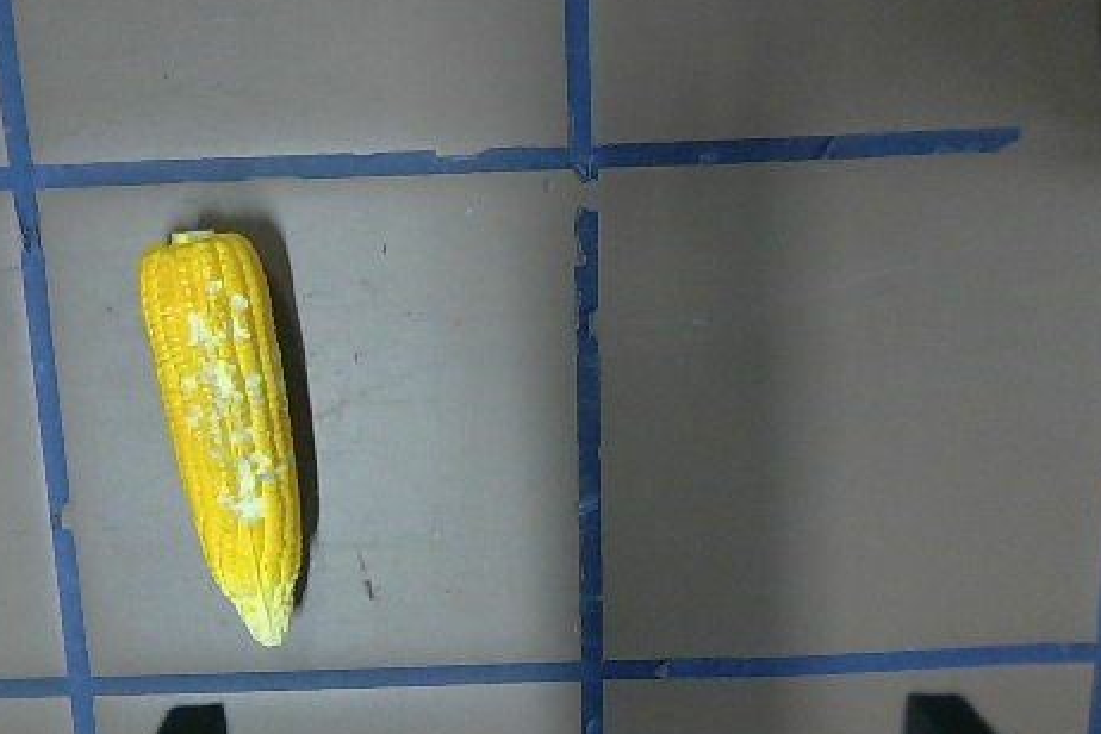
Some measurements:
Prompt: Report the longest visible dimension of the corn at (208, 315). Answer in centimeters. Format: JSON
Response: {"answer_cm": 18.5}

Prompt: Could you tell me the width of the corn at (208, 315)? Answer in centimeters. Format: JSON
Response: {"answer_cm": 4.8}

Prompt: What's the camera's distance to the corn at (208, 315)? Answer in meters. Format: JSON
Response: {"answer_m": 0.446}

